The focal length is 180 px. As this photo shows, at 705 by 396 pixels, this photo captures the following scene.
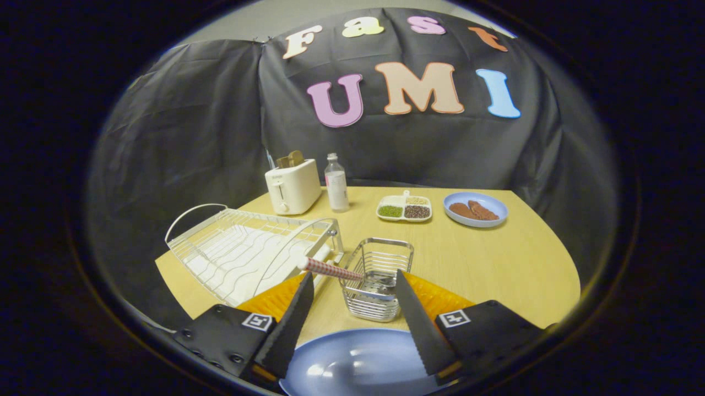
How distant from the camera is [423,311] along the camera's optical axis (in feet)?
0.26

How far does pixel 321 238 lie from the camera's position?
0.29m

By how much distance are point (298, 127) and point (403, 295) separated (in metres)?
1.01

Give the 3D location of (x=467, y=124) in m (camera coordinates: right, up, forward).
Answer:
(0.475, 0.397, 0.590)

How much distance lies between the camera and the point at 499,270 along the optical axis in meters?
0.24

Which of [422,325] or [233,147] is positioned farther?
[233,147]

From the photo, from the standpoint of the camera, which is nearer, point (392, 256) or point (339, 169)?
point (392, 256)

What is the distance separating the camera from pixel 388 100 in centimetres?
67.2

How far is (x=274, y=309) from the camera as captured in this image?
3.11 inches

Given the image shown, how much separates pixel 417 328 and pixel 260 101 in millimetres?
1291

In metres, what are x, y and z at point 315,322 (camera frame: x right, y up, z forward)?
(-0.065, -0.215, 0.223)

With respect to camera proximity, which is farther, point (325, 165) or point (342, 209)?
point (325, 165)

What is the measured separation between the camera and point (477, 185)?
672 mm

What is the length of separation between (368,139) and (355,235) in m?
0.56

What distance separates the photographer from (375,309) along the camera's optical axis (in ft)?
0.67

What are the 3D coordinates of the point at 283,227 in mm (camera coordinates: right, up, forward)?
(-219, -76, 508)

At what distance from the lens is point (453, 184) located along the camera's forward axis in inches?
28.73

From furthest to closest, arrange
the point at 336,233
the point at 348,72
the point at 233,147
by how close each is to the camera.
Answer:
1. the point at 233,147
2. the point at 348,72
3. the point at 336,233

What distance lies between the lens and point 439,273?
28.7 cm

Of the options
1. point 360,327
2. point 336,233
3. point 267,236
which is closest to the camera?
point 360,327

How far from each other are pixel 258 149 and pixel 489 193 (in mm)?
1195

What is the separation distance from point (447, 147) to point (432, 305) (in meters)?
0.77

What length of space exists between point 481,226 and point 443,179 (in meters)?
0.42
